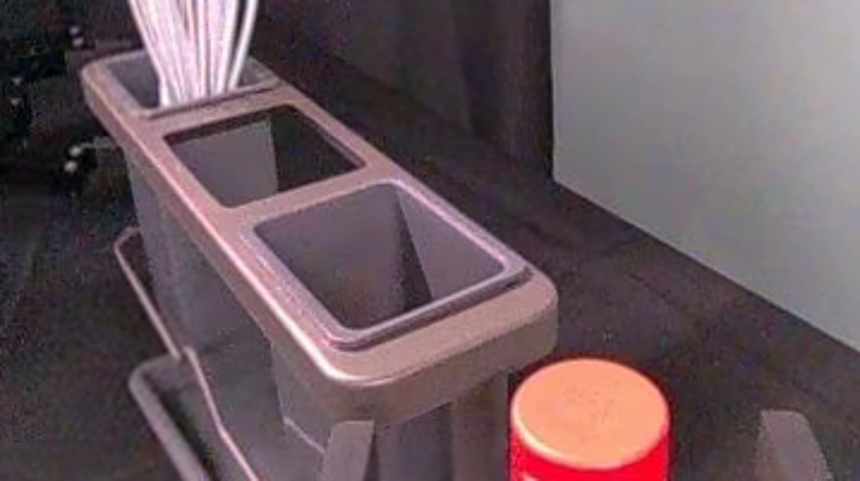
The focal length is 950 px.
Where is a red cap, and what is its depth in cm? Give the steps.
Pixel: (588, 419)
Edge pixels: (511, 460), (667, 460)
Size in pixels = 667 - 511 = 156 px
Real size ≈ 2.8 cm
Depth = focal length × real size / size in pixels = 950 × 2.8 / 156 = 17.1 cm
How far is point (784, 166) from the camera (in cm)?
83.4
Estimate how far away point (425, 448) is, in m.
0.224
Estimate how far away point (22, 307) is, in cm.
49.1
